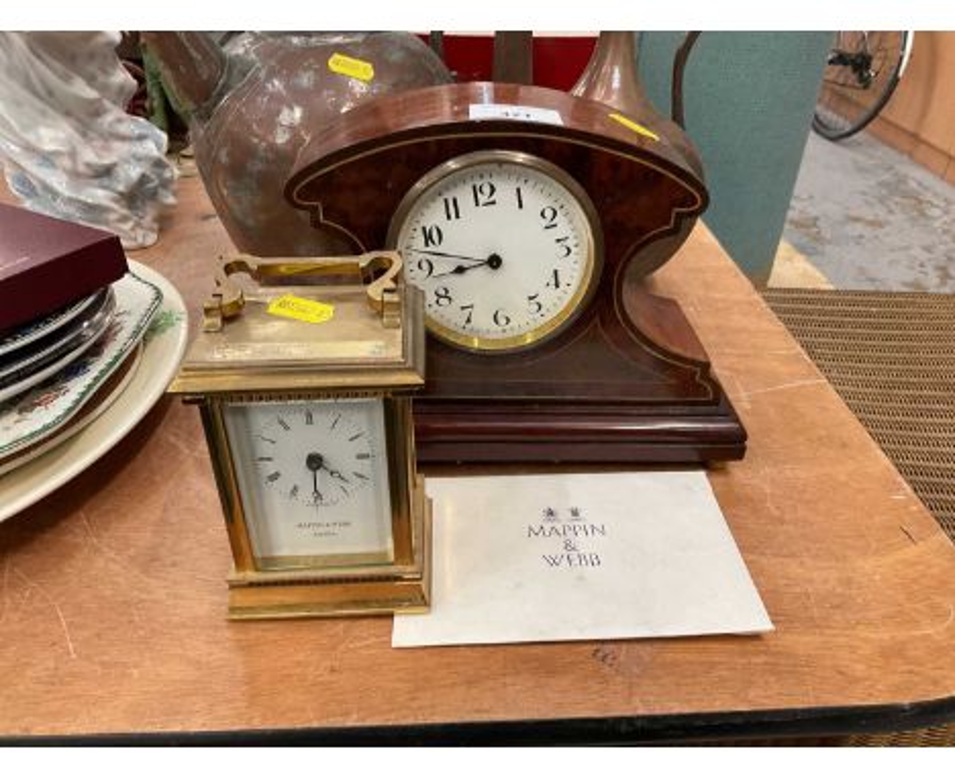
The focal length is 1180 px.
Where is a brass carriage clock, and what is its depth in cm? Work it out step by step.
Pixel: (317, 435)
Edges: (296, 260), (333, 611)
Apparent span = √((333 − 296)² + (611 − 260)²) = 353 px
Actual span ≈ 14.2 cm
Depth = focal length × actual span / apparent span = 1180 × 14.2 / 353 = 47.5 cm
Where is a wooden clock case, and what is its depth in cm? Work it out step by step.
Pixel: (617, 331)
Edges: (392, 94), (690, 458)
Apparent span = √((690 − 392)² + (458 − 94)²) = 470 px
Actual span ≈ 22.5 cm
Depth = focal length × actual span / apparent span = 1180 × 22.5 / 470 = 56.5 cm
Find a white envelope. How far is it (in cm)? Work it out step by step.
Pixel: (580, 562)
Edges: (437, 562), (739, 558)
Apparent span = √((739 − 437)² + (562 − 558)²) = 302 px
Actual span ≈ 13.3 cm
Depth = focal length × actual span / apparent span = 1180 × 13.3 / 302 = 52.0 cm
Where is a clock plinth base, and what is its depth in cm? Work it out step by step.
Pixel: (582, 397)
Edges: (415, 413), (721, 388)
Apparent span = √((721 − 415)² + (413 − 388)²) = 307 px
Actual span ≈ 14.8 cm
Depth = focal length × actual span / apparent span = 1180 × 14.8 / 307 = 56.9 cm
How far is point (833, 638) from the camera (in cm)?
49.0
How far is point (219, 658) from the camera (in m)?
0.481
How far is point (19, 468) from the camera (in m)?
0.519
